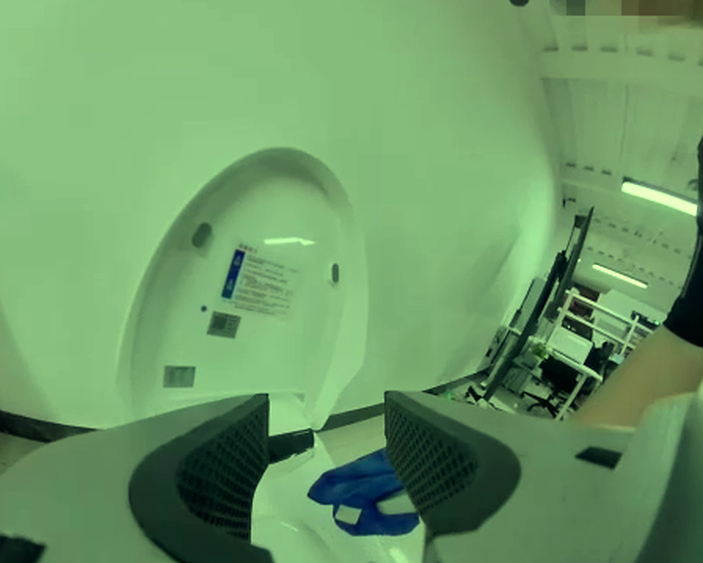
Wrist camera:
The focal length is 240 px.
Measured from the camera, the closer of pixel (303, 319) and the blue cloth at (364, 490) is the blue cloth at (364, 490).
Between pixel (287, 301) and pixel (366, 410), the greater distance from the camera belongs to pixel (366, 410).
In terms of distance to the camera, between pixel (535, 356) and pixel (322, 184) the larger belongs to pixel (535, 356).
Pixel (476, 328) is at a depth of 1806mm.
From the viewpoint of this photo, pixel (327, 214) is 454mm away.
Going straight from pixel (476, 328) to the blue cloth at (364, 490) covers 1836mm.
